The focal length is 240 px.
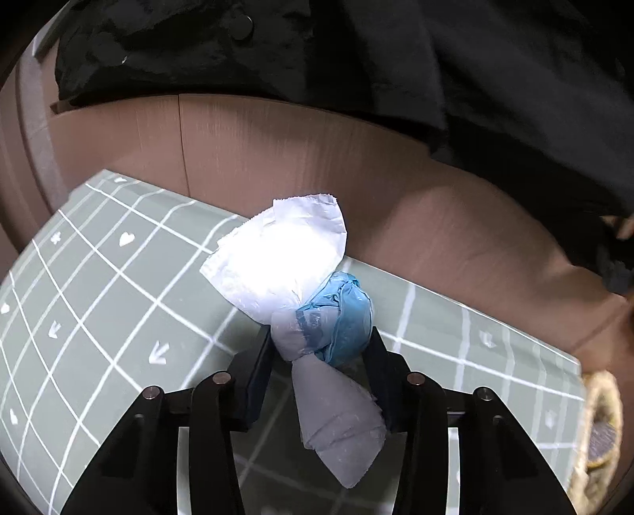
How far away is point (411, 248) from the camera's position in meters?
0.16

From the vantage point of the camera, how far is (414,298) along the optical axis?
0.16m

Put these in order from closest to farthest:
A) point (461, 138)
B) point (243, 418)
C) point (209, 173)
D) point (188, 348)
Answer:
point (243, 418) → point (461, 138) → point (188, 348) → point (209, 173)

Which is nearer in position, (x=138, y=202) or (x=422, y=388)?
(x=422, y=388)

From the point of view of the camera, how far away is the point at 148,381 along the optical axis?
9.7 cm

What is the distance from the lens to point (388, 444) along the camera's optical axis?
3.89 inches

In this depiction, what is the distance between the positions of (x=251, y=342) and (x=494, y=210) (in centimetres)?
16.0

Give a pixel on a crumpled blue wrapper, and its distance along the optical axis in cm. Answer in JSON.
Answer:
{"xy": [345, 317], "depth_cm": 10.6}

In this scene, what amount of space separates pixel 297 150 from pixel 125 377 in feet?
0.55

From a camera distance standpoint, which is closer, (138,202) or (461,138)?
(461,138)

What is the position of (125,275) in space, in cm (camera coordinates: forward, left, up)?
(13.2, 13.4, -0.6)

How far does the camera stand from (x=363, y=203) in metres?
0.15

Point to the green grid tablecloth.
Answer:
[99, 285]

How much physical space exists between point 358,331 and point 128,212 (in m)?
0.21

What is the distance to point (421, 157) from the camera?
0.11m

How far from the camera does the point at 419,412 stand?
6.0 centimetres

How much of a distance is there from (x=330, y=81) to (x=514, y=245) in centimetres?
14.5

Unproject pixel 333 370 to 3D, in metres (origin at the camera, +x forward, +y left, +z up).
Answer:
(0.094, -0.006, -0.043)

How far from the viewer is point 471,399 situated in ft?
0.22
